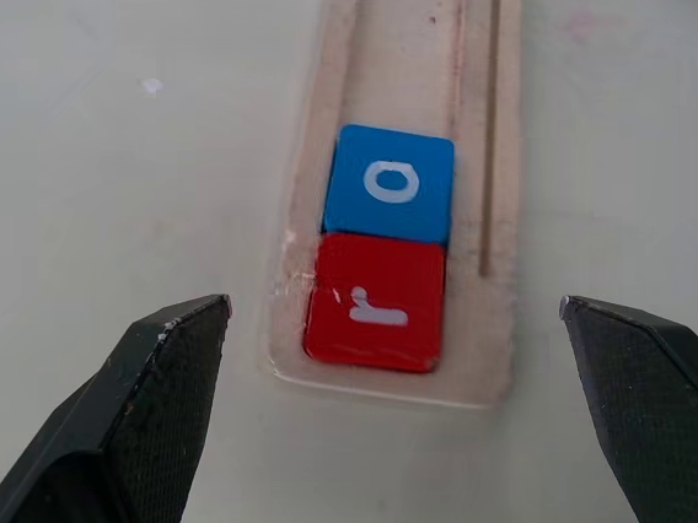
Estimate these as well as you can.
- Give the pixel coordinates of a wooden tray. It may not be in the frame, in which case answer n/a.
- x=500, y=165
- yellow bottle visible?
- no
